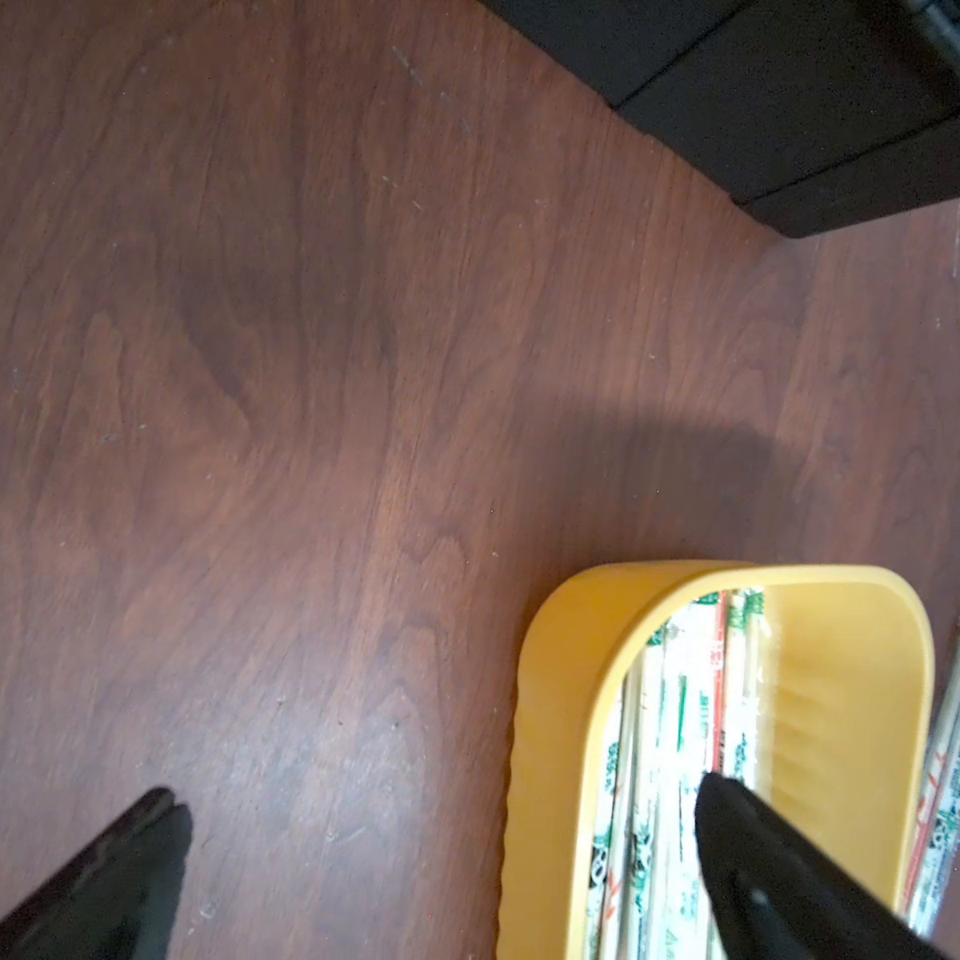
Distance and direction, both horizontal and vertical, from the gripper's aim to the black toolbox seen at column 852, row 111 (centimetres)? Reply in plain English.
To face the black toolbox head-on, the hand should translate 12.2 cm to the right and 11.0 cm up.

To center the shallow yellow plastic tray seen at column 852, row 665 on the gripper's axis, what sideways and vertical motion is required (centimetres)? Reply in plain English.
The in-plane displacement from the gripper axis to the shallow yellow plastic tray seen at column 852, row 665 amounts to 17.3 cm to the right and 8.0 cm down.

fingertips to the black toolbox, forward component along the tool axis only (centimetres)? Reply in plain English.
The axial distance from the jaws to the black toolbox is 13.1 cm.

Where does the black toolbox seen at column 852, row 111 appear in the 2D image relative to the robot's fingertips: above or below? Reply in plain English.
In the 2D image, the black toolbox seen at column 852, row 111 is above the robot's fingertips.

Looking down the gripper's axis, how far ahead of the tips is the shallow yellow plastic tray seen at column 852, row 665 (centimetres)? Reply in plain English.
The remaining forward travel before the fingers are even with the shallow yellow plastic tray is 11.2 cm.

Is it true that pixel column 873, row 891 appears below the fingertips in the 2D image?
Yes.

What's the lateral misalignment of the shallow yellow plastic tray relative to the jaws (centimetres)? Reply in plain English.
The left-right offset of the shallow yellow plastic tray with respect to the end effector is 17.3 cm to the right.

